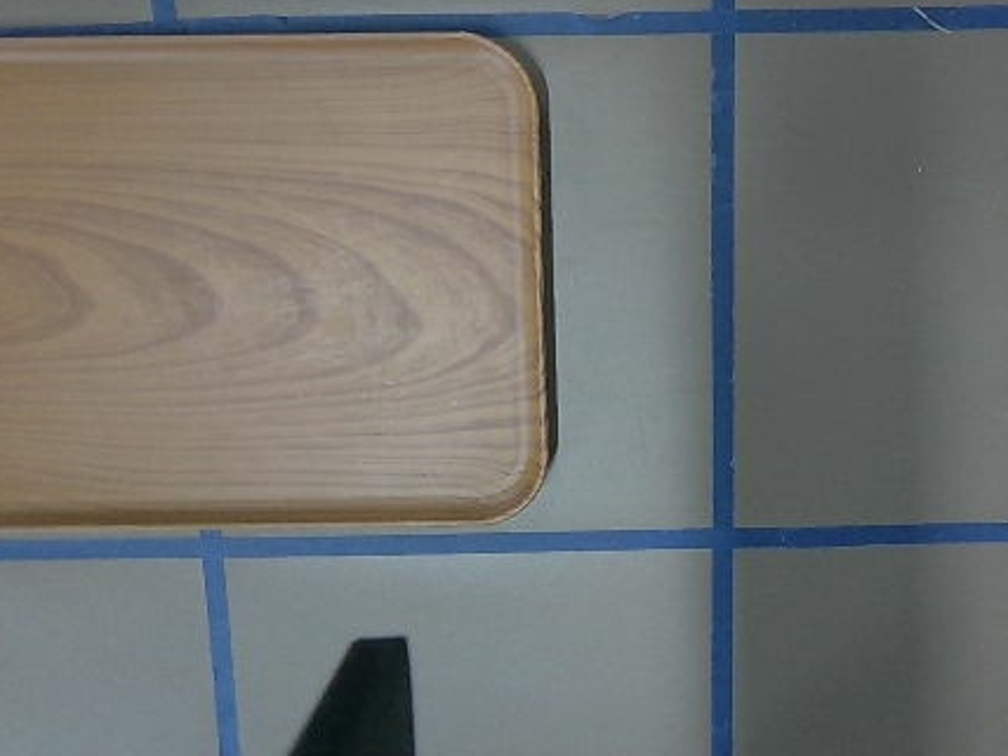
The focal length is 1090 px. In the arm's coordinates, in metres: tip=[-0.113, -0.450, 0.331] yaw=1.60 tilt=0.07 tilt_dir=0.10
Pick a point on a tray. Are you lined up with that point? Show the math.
Tray: at (217, 279)
Where the gripper would land: (675, 267)
Error right in the image ~ -0.207 m
Error up in the image ~ -0.002 m
Image right, in the arm's axes = (cos(yaw), sin(yaw)) = (cos(1.60), sin(1.60)) = (-0.029, 1.000)
Image up, in the arm's axes = (-sin(yaw), cos(yaw)) = (-1.000, -0.029)
Move = error right * image right + error up * image up = -0.207 * (-0.029, 1.000) + (-0.002) * (-1.000, -0.029) = (0.008, -0.207) m
Target = tip + move = (-0.113, -0.450) + (0.008, -0.207) = (-0.105, -0.657) m
Length of the move = sqrt(0.008**2 + (-0.207)**2) = 0.207 m
Lined up (within 0.02 m)? 0.207 >= 0.02, so no
